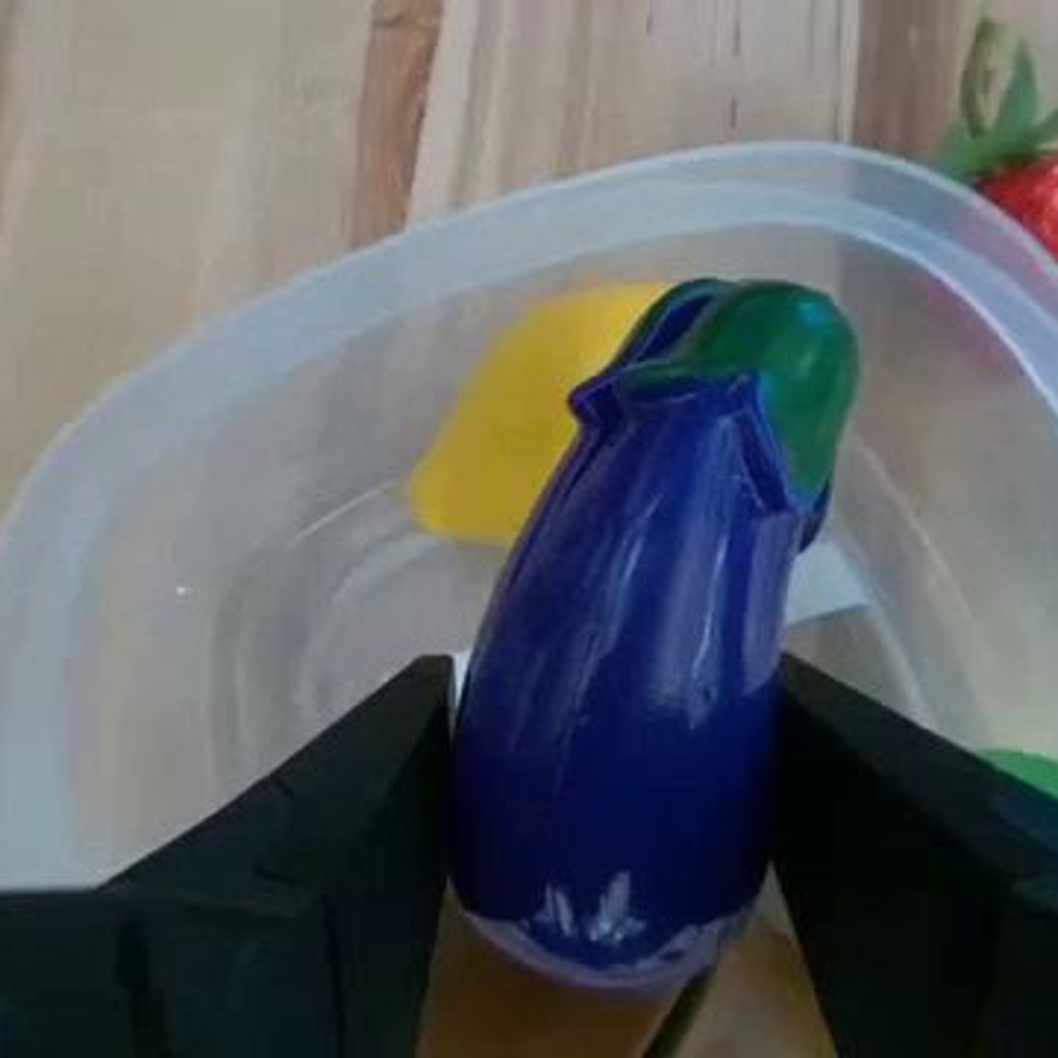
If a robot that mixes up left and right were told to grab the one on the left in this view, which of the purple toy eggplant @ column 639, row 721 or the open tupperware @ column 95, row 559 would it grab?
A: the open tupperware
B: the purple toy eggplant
B: the purple toy eggplant
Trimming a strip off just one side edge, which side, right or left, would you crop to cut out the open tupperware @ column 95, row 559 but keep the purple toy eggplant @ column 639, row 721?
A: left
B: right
A: left
